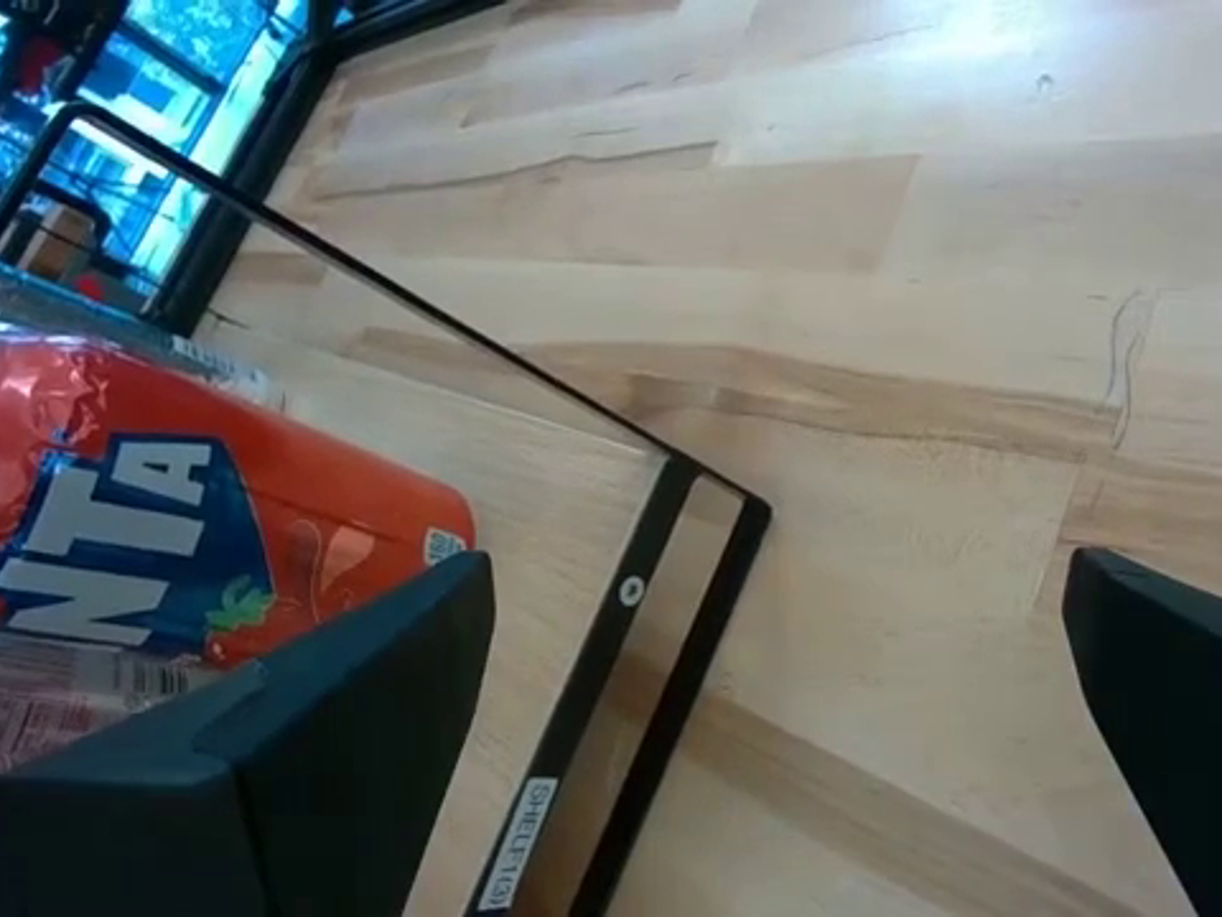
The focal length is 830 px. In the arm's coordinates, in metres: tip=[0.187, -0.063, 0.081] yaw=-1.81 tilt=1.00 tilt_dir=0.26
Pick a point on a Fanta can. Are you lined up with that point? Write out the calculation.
Fanta can: pixel (136, 561)
Spot straight below the gripper: (1039, 713)
Error right in the picture ≈ -0.143 m
Error up in the picture ≈ 0.027 m
Picture right, in the arm's axes = (cos(yaw), sin(yaw)) = (cos(-1.81), sin(-1.81)) = (-0.237, -0.972)
Picture up, in the arm's axes = (-sin(yaw), cos(yaw)) = (0.972, -0.237)
Move = error right * picture right + error up * picture up = -0.143 * (-0.237, -0.972) + 0.027 * (0.972, -0.237) = (0.060, 0.133) m
Goal = tip + move = (0.187, -0.063) + (0.060, 0.133) = (0.247, 0.070) m
Distance to move = sqrt(0.060^2 + 0.133^2) = 0.146 m
Lined up (within 0.02 m)? 0.146 >= 0.02, so no
